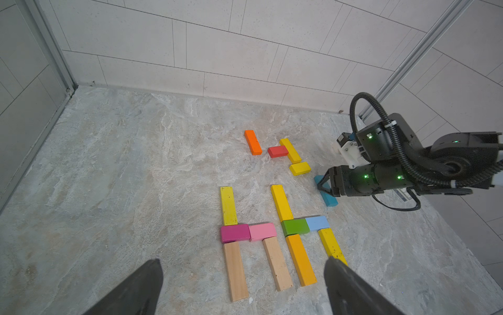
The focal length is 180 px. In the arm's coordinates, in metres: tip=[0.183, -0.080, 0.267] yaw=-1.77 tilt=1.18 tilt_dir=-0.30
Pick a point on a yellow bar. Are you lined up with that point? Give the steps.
Yellow bar: at (226, 190)
Spot straight below the gripper: (205, 302)
Offset right in the image ≈ 0.018 m
Offset up in the image ≈ 0.193 m
Image right, in the arm's axes = (cos(yaw), sin(yaw)) = (cos(-1.77), sin(-1.77)) = (-0.198, -0.980)
Image up, in the arm's axes = (-sin(yaw), cos(yaw)) = (0.980, -0.198)
Move = offset right * image right + offset up * image up = 0.018 * (-0.198, -0.980) + 0.193 * (0.980, -0.198) = (0.186, -0.056) m
New position = tip + move = (0.183, -0.080) + (0.186, -0.056) = (0.369, -0.136) m
Distance to move = sqrt(0.186^2 + (-0.056)^2) = 0.194 m
Lined up (within 0.02 m)? 0.194 >= 0.02, so no
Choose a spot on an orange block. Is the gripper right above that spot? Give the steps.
Orange block: at (255, 149)
Spot straight below the gripper: (205, 302)
Offset right in the image ≈ 0.095 m
Offset up in the image ≈ 0.335 m
Image right, in the arm's axes = (cos(yaw), sin(yaw)) = (cos(-1.77), sin(-1.77)) = (-0.198, -0.980)
Image up, in the arm's axes = (-sin(yaw), cos(yaw)) = (0.980, -0.198)
Move = offset right * image right + offset up * image up = 0.095 * (-0.198, -0.980) + 0.335 * (0.980, -0.198) = (0.309, -0.159) m
New position = tip + move = (0.183, -0.080) + (0.309, -0.159) = (0.492, -0.239) m
Distance to move = sqrt(0.309^2 + (-0.159)^2) = 0.348 m
Lined up (within 0.02 m)? 0.348 >= 0.02, so no
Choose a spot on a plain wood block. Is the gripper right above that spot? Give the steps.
Plain wood block: at (282, 277)
Spot straight below the gripper: (205, 302)
Offset right in the image ≈ 0.135 m
Offset up in the image ≈ 0.038 m
Image right, in the arm's axes = (cos(yaw), sin(yaw)) = (cos(-1.77), sin(-1.77)) = (-0.198, -0.980)
Image up, in the arm's axes = (-sin(yaw), cos(yaw)) = (0.980, -0.198)
Move = offset right * image right + offset up * image up = 0.135 * (-0.198, -0.980) + 0.038 * (0.980, -0.198) = (0.011, -0.140) m
New position = tip + move = (0.183, -0.080) + (0.011, -0.140) = (0.194, -0.220) m
Distance to move = sqrt(0.011^2 + (-0.140)^2) = 0.140 m
Lined up (within 0.02 m)? 0.140 >= 0.02, so no
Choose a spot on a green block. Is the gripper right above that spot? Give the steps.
Green block: at (294, 226)
Spot straight below the gripper: (205, 302)
Offset right in the image ≈ 0.179 m
Offset up in the image ≈ 0.131 m
Image right, in the arm's axes = (cos(yaw), sin(yaw)) = (cos(-1.77), sin(-1.77)) = (-0.198, -0.980)
Image up, in the arm's axes = (-sin(yaw), cos(yaw)) = (0.980, -0.198)
Move = offset right * image right + offset up * image up = 0.179 * (-0.198, -0.980) + 0.131 * (0.980, -0.198) = (0.093, -0.201) m
New position = tip + move = (0.183, -0.080) + (0.093, -0.201) = (0.276, -0.281) m
Distance to move = sqrt(0.093^2 + (-0.201)^2) = 0.221 m
Lined up (within 0.02 m)? 0.221 >= 0.02, so no
